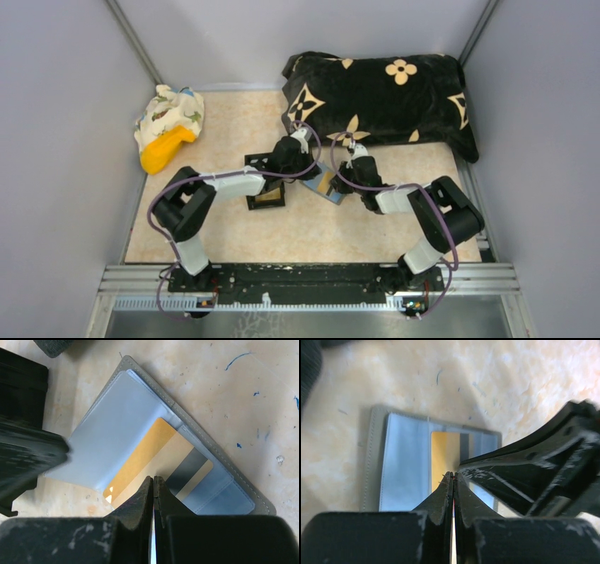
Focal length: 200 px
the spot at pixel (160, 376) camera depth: 16 centimeters.
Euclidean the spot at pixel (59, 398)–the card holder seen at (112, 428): 10 centimeters.
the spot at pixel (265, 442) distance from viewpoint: 12 centimeters.
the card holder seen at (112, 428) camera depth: 18 centimeters.
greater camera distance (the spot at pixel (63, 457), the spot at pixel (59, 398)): The spot at pixel (59, 398).
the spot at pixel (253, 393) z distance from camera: 13 centimeters.
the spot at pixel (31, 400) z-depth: 23 centimeters.
